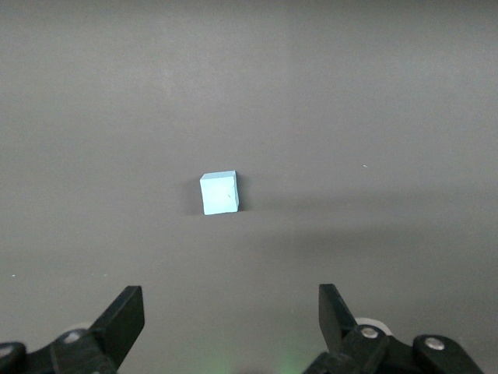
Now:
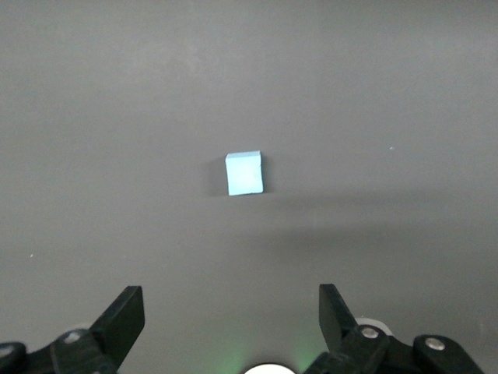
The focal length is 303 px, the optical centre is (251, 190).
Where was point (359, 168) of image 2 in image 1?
[334, 186]
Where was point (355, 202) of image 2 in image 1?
[331, 219]
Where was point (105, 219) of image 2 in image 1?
[86, 238]
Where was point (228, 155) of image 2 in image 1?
[203, 175]
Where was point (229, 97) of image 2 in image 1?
[204, 119]
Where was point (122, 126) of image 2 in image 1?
[101, 148]
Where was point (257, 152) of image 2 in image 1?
[232, 172]
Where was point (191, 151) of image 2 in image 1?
[169, 171]
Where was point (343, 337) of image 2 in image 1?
on the gripper
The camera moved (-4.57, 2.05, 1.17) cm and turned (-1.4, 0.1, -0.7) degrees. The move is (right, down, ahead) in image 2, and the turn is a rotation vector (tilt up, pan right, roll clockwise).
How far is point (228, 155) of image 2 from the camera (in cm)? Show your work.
Same point in image 1: (203, 175)
Lens distortion: small
Corrected for the turn = (203, 175) rotated by (1.4, -0.1, 0.7) degrees = (203, 167)
Shift in x = 203 − 228 = -25 px
Pixels from centre = 203 − 251 = -48 px
Depth = (focal length × move right − pixels from centre × move ahead) ÷ shift = (303 × (-4.57) − (-48) × 1.17) ÷ (-25) = (-1384.71 − (-56.16)) ÷ (-25) = -1328.55 ÷ (-25) = 53.1 cm
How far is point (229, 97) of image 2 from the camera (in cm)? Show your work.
Same point in image 1: (204, 119)
Lens distortion: small
Corrected for the turn = (204, 119) rotated by (1.4, -0.1, 0.7) degrees = (204, 111)
Shift in x = 204 − 229 = -25 px
Pixels from centre = 204 − 251 = -47 px
Depth = (focal length × move right − pixels from centre × move ahead) ÷ shift = (303 × (-4.57) − (-47) × 1.17) ÷ (-25) = (-1384.71 − (-54.99)) ÷ (-25) = -1329.72 ÷ (-25) = 53.2 cm
